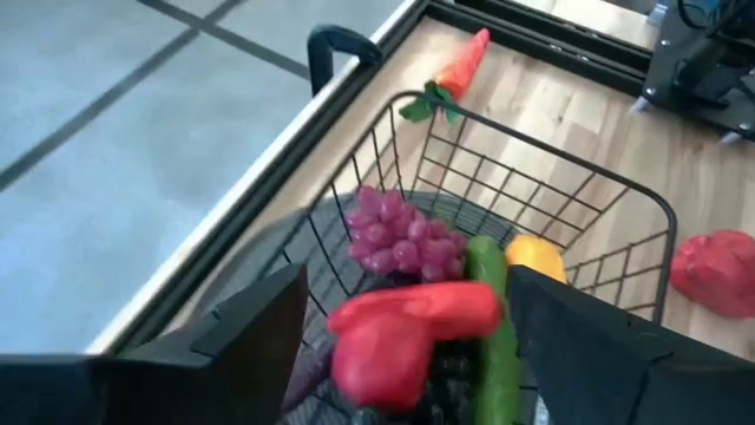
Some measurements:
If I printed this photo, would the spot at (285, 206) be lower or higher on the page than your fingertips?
higher
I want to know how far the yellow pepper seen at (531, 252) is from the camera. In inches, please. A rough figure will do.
13 in
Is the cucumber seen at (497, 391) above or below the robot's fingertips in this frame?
below
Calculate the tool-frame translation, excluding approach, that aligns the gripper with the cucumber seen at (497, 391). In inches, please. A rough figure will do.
right: 3 in and down: 6 in
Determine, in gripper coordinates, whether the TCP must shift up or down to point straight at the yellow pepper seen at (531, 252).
down
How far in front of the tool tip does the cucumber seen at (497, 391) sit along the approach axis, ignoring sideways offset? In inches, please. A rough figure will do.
5 in
